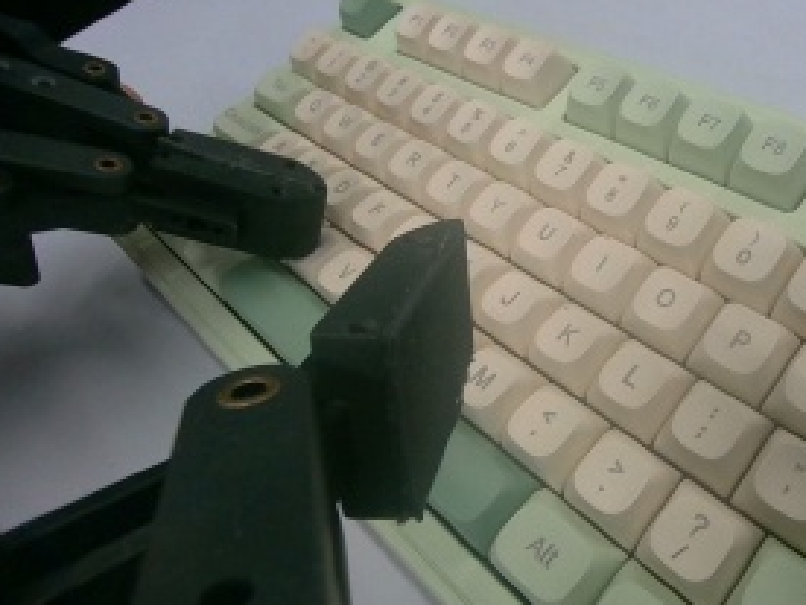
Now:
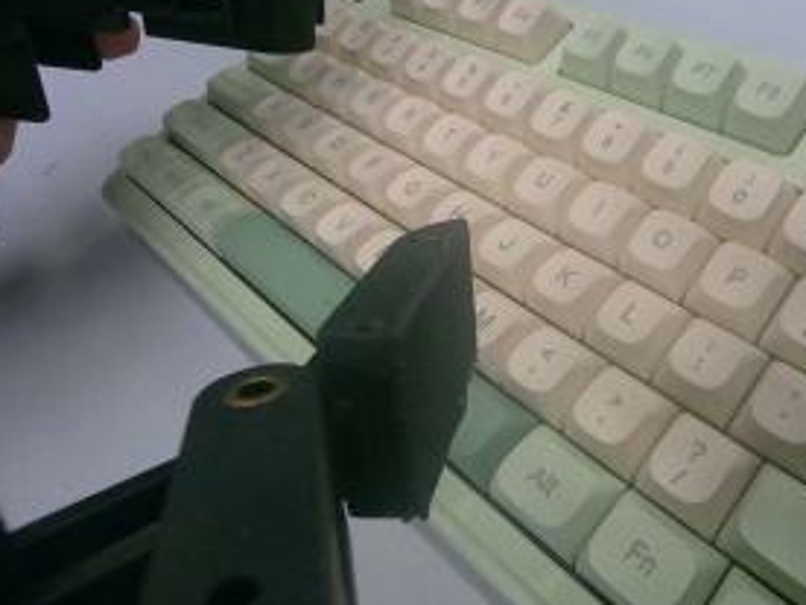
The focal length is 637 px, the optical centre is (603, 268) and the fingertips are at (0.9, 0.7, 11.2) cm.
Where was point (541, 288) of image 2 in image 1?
[543, 347]
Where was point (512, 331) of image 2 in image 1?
[513, 391]
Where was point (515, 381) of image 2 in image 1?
[516, 444]
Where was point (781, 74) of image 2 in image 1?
[787, 129]
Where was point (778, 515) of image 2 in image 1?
[780, 596]
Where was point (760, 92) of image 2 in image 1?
[766, 147]
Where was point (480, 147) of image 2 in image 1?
[484, 195]
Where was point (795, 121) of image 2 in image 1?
[801, 177]
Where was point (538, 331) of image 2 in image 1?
[540, 391]
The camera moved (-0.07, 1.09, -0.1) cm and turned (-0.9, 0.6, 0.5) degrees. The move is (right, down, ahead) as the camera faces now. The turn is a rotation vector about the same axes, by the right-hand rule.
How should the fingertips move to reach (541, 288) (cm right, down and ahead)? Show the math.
In image 1: (543, 347)
Lens distortion: small
Corrected for the turn = (543, 347) rotated by (0.9, -0.6, -0.5) degrees = (537, 337)
Disparity in y = 337 - 288 = 49 px
Pixels from centre = 337 - 268 = 69 px
Depth = (focal length · move down - pixels from centre · move ahead) / disparity = (637 · 1.09 - 69 · (-0.1)) / 49 = (694.33 - (-6.9)) / 49 = 701.23 / 49 = 14.3 cm
Right of the camera = (x - centre x) · depth / focal length = (541 - 603) · 14.3 / 637 = -1.4 cm
Down from the camera = (y - centre y) · depth / focal length = (288 - 268) · 14.3 / 637 = 0.4 cm
Offset = (right, down, depth) - fingertips = (-1.4, 0.4, 14.3) - (0.9, 0.7, 11.2) = (-2.3, -0.3, 3.1) cm
Between the fingers? no
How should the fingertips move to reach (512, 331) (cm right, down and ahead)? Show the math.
In image 1: (513, 391)
Lens distortion: small
Corrected for the turn = (513, 391) rotated by (0.9, -0.6, -0.5) degrees = (507, 382)
Disparity in y = 382 - 331 = 51 px
Pixels from centre = 382 - 268 = 114 px
Depth = (focal length · move down - pixels from centre · move ahead) / disparity = (637 · 1.09 - 114 · (-0.1)) / 51 = (694.33 - (-11.4)) / 51 = 705.73 / 51 = 13.8 cm
Right of the camera = (x - centre x) · depth / focal length = (512 - 603) · 13.8 / 637 = -2.0 cm
Down from the camera = (y - centre y) · depth / focal length = (331 - 268) · 13.8 / 637 = 1.4 cm
Offset = (right, down, depth) - fingertips = (-2.0, 1.4, 13.8) - (0.9, 0.7, 11.2) = (-2.9, 0.7, 2.6) cm
Between the fingers? no
